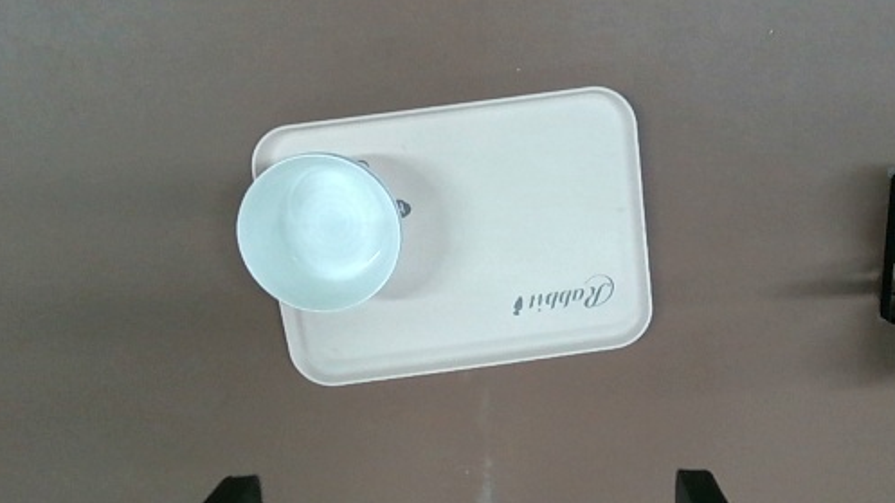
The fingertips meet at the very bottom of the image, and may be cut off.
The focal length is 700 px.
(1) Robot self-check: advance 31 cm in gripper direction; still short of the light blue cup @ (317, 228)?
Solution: yes
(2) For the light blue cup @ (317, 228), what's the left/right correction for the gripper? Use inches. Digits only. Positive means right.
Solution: -5.8
